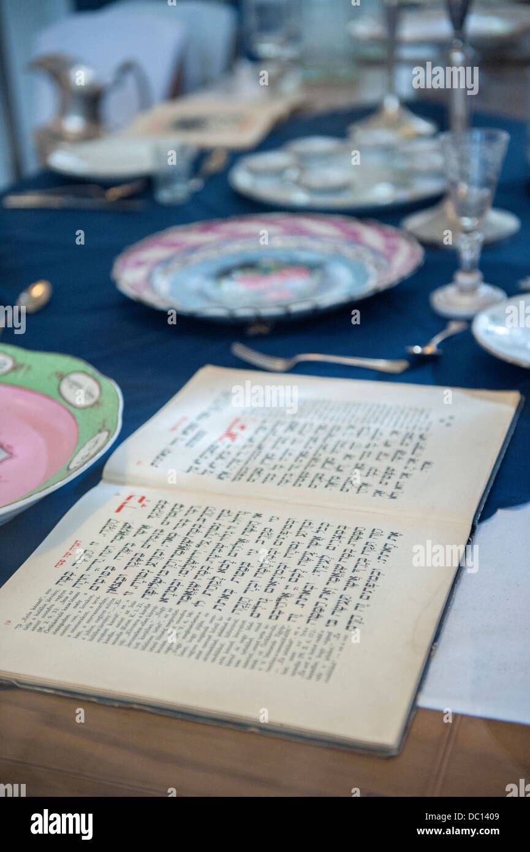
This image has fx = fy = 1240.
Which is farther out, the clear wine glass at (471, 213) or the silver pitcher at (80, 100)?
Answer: The silver pitcher.
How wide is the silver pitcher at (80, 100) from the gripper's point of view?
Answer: About 15.5 centimetres.
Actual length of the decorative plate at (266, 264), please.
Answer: About 26.1 centimetres.
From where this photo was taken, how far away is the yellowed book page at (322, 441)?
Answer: About 81.8 centimetres.
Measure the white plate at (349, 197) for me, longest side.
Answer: About 21.0 centimetres.
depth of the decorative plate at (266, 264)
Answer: About 105.0 centimetres.
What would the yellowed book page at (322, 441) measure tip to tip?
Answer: About 24.9 centimetres.
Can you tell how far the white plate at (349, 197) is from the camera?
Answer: About 120.7 centimetres.
